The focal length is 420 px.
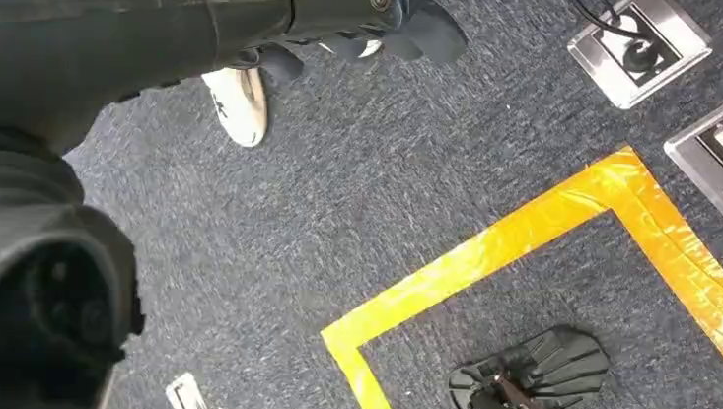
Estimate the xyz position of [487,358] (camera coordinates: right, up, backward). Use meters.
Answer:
(0.195, -0.237, -0.653)

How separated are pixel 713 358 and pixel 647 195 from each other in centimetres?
21.0

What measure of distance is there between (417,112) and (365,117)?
0.094m

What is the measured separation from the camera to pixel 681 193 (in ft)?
1.677

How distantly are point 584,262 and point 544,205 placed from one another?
9.2 centimetres

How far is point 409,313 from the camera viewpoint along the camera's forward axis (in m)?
0.718

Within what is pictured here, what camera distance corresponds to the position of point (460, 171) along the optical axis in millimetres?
644

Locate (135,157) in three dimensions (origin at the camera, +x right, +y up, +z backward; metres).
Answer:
(-0.559, 0.118, -1.038)

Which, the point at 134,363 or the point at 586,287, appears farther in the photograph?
the point at 134,363

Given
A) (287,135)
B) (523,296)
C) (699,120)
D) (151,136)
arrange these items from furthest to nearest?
(151,136) → (287,135) → (523,296) → (699,120)

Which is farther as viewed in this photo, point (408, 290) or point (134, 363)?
point (134, 363)

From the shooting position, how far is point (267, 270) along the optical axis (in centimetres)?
86.4

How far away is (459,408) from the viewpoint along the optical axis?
67.9cm

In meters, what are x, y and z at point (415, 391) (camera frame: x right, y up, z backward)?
(0.093, -0.322, -0.730)

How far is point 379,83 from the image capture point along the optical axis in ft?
2.272

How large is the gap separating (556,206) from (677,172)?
5.61 inches

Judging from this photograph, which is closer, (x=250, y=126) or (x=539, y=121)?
(x=539, y=121)

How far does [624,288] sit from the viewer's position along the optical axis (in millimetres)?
550

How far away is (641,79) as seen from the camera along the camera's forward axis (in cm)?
52.0

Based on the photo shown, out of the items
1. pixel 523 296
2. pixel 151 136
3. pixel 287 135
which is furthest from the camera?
pixel 151 136

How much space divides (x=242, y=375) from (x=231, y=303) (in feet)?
0.551

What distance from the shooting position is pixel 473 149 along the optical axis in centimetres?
63.0

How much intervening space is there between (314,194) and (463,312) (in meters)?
0.332
